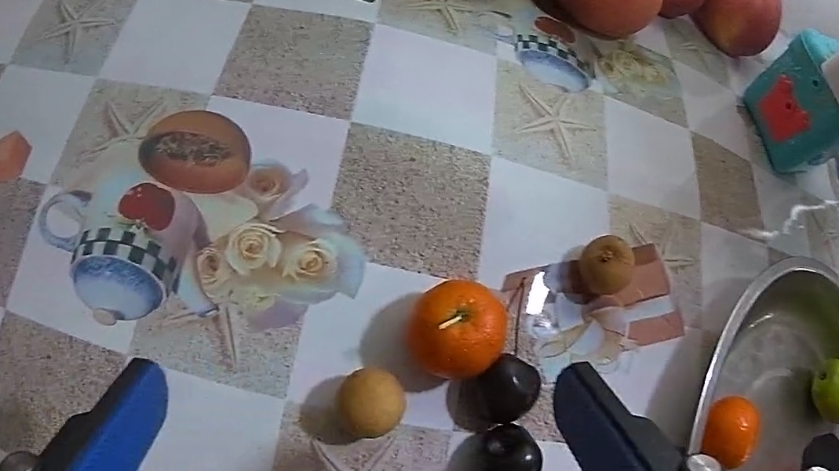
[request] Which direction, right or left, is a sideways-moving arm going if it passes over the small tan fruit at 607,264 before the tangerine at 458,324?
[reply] Left
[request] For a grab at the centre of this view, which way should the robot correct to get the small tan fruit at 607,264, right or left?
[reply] Right
